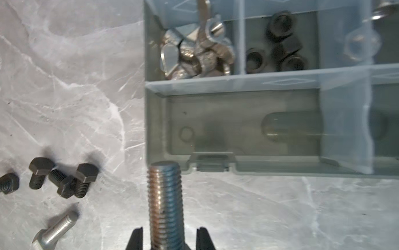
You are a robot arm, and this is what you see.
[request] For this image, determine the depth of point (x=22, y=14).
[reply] 21.7 cm
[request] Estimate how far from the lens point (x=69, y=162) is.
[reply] 21.1 cm
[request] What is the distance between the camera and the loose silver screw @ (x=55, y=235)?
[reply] 19.5 cm
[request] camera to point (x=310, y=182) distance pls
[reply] 19.2 cm
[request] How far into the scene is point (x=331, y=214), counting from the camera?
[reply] 19.1 cm
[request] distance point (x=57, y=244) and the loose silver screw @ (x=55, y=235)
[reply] 2.6 cm
